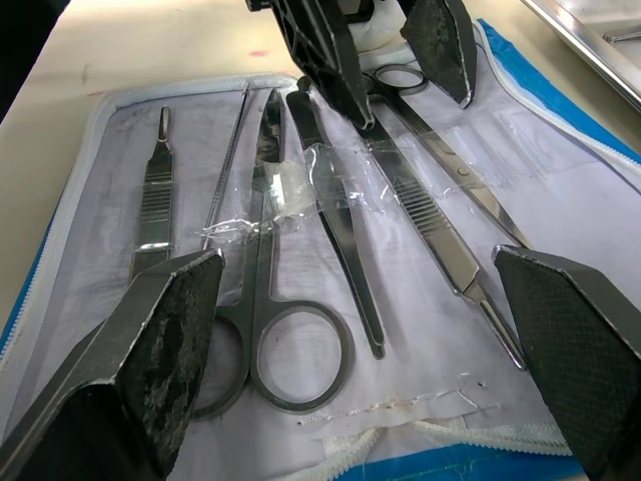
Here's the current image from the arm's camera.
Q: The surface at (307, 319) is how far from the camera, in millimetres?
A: About 97 millimetres.
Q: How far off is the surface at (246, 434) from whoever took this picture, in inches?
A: About 3.1 inches.
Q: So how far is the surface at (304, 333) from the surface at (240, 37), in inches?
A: About 6.6 inches.
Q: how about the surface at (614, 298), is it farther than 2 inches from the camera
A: Yep.
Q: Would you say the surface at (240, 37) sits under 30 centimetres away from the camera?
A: Yep.
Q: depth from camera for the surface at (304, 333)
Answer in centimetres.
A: About 9.4 centimetres.
